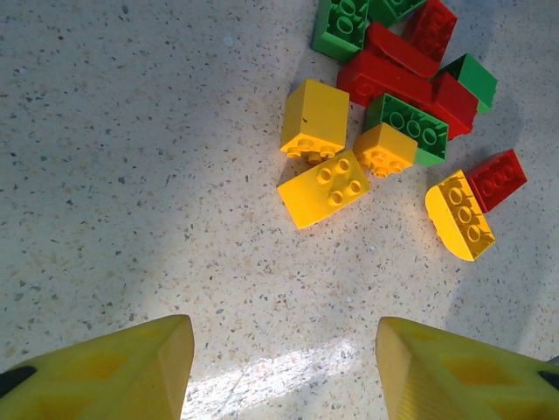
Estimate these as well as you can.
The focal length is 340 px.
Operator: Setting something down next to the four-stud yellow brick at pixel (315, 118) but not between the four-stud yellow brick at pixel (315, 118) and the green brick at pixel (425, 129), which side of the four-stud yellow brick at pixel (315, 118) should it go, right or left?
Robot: left
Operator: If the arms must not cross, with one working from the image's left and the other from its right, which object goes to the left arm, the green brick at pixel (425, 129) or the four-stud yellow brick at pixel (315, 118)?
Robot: the four-stud yellow brick
